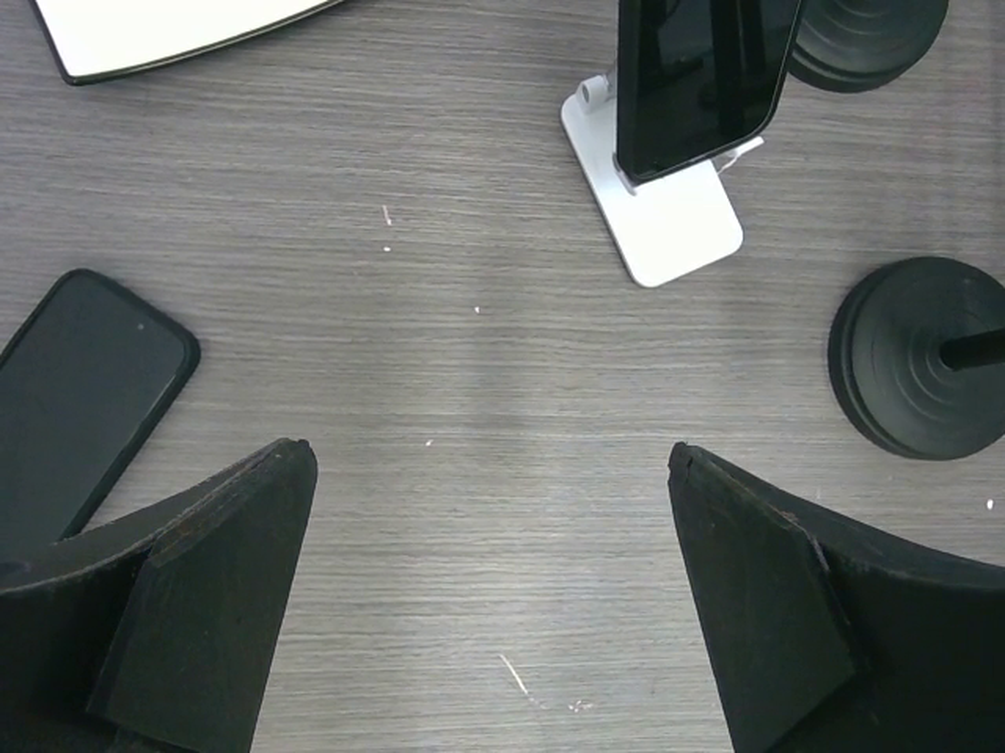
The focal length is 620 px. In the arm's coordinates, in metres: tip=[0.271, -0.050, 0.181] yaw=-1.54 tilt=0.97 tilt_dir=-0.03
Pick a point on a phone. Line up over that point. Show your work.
Phone: pixel (702, 63)
Where the gripper would land: (464, 445)
Error right in the image ≈ 0.087 m
Error up in the image ≈ 0.147 m
Image right, in the arm's axes = (cos(yaw), sin(yaw)) = (cos(-1.54), sin(-1.54)) = (0.031, -1.000)
Image up, in the arm's axes = (-sin(yaw), cos(yaw)) = (1.000, 0.031)
Move = error right × image right + error up × image up = 0.087 × (0.031, -1.000) + 0.147 × (1.000, 0.031) = (0.150, -0.082) m
New position = tip + move = (0.271, -0.050) + (0.150, -0.082) = (0.421, -0.132) m
Distance to move = √(0.150² + (-0.082)²) = 0.171 m
Lined up before the move (within 0.02 m)? 0.171 ≥ 0.02, so no
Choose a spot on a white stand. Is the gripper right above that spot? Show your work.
White stand: pixel (676, 223)
Where the gripper would land: (464, 445)
Error right in the image ≈ 0.110 m
Error up in the image ≈ 0.116 m
Image right, in the arm's axes = (cos(yaw), sin(yaw)) = (cos(-1.54), sin(-1.54)) = (0.031, -1.000)
Image up, in the arm's axes = (-sin(yaw), cos(yaw)) = (1.000, 0.031)
Move = error right × image right + error up × image up = 0.110 × (0.031, -1.000) + 0.116 × (1.000, 0.031) = (0.119, -0.106) m
New position = tip + move = (0.271, -0.050) + (0.119, -0.106) = (0.390, -0.156) m
Distance to move = √(0.119² + (-0.106)²) = 0.159 m
Lined up (within 0.02 m)? 0.159 ≥ 0.02, so no
